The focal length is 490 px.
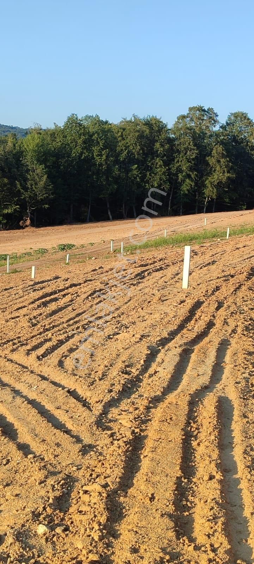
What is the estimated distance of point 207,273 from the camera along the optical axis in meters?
14.3

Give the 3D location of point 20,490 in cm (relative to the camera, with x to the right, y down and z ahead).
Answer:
(-96, 188, 444)

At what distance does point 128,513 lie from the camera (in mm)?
3979

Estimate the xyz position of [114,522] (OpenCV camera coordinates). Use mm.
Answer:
(-94, 1889, 3876)

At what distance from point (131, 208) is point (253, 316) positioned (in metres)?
54.2

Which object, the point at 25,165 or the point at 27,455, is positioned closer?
the point at 27,455

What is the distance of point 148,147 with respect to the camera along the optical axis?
2353 inches

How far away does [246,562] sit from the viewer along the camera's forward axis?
3460mm

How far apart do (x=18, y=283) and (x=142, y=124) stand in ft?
158

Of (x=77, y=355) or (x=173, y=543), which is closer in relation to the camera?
(x=173, y=543)

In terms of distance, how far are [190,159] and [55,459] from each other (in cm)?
5846

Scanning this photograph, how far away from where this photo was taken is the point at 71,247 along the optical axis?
31.1 metres

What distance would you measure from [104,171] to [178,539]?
52.8 m

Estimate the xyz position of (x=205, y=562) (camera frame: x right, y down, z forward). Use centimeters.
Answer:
(54, 194, 342)

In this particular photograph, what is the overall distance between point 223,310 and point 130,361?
3.39 meters

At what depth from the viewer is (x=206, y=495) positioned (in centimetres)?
420

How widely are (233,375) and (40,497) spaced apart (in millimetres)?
3430

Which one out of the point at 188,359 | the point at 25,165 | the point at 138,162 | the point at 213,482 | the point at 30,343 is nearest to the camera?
the point at 213,482

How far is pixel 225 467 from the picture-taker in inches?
183

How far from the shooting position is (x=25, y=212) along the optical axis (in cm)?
5137

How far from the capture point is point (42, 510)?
411 cm

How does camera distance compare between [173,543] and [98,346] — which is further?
[98,346]

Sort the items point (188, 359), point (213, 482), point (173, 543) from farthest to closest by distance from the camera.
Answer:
point (188, 359) > point (213, 482) > point (173, 543)
